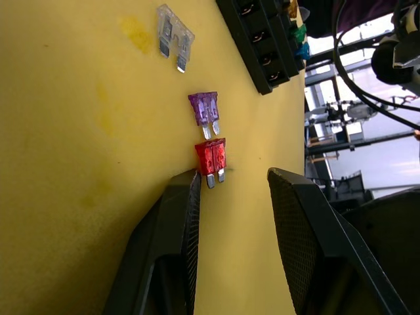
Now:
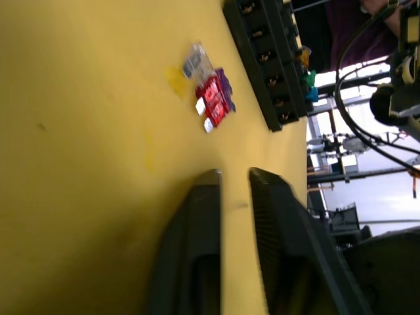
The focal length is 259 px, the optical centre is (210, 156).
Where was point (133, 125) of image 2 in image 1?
[82, 77]
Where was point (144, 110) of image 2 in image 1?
[95, 62]
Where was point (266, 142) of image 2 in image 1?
[254, 105]
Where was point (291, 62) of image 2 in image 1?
[276, 14]
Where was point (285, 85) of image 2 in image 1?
[272, 42]
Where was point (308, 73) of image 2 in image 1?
[298, 27]
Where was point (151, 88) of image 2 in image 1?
[105, 38]
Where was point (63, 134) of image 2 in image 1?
out of view
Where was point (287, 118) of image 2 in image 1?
[277, 78]
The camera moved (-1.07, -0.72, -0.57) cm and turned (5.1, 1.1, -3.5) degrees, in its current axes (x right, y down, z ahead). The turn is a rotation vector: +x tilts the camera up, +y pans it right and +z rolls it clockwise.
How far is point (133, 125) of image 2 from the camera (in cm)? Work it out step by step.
In image 1: (82, 77)
Lens distortion: small
Corrected for the turn = (82, 77) rotated by (-5.1, -1.1, 3.5) degrees = (83, 93)
Shift in x = 83 − 133 = -50 px
Pixels from centre = 83 − 210 = -127 px
Depth = (focal length × move right − pixels from centre × move ahead) / shift = (259 × (-1.07) − (-127) × (-0.57)) / (-50) = (-277.13 − 72.39) / (-50) = -349.52 / (-50) = 7.0 cm
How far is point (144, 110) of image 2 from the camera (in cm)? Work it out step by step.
In image 1: (95, 62)
Lens distortion: small
Corrected for the turn = (95, 62) rotated by (-5.1, -1.1, 3.5) degrees = (98, 80)
Shift in x = 98 − 144 = -46 px
Pixels from centre = 98 − 210 = -112 px
Depth = (focal length × move right − pixels from centre × move ahead) / shift = (259 × (-1.07) − (-112) × (-0.57)) / (-46) = (-277.13 − 63.84) / (-46) = -340.97 / (-46) = 7.4 cm
